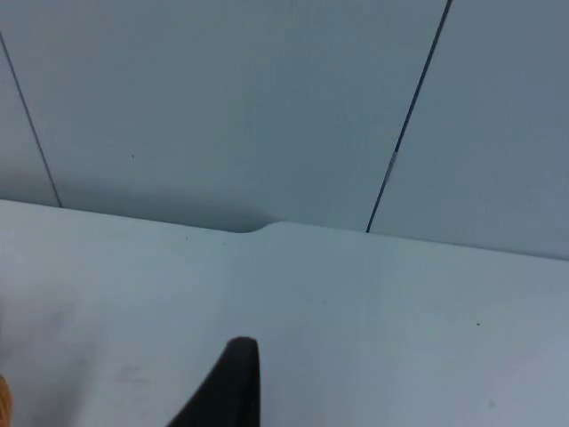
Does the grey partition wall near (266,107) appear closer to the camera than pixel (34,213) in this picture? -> Yes.
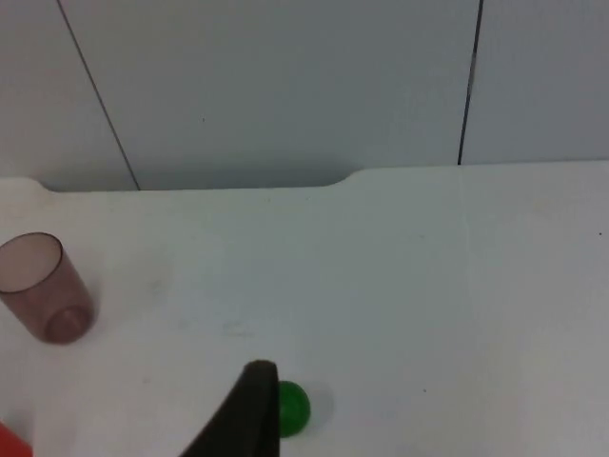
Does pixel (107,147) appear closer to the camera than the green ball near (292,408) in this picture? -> No.
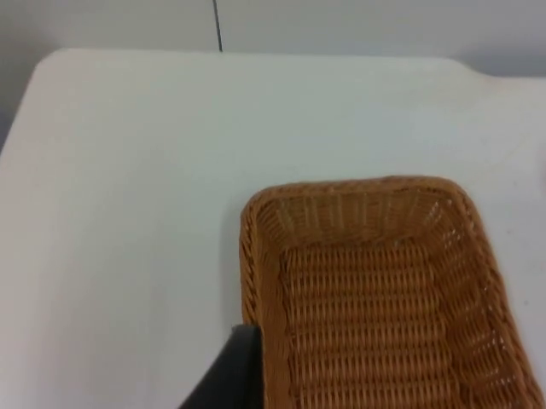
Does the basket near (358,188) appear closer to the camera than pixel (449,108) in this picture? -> Yes.
